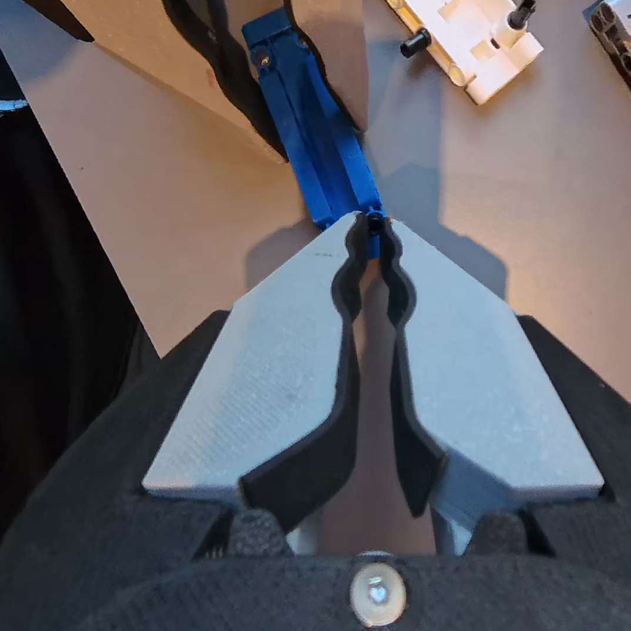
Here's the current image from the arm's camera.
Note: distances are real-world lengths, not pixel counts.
How long would a straight line from the point at (x=144, y=25) to the point at (x=403, y=423) be?
Answer:
11.4 cm
Who's farther from the camera here, the point at (x=490, y=365) or the point at (x=503, y=516)?
Answer:
The point at (x=490, y=365), I'd say.
Report the depth value at the point at (x=144, y=25).
Answer:
Roughly 11.8 cm from the viewpoint.
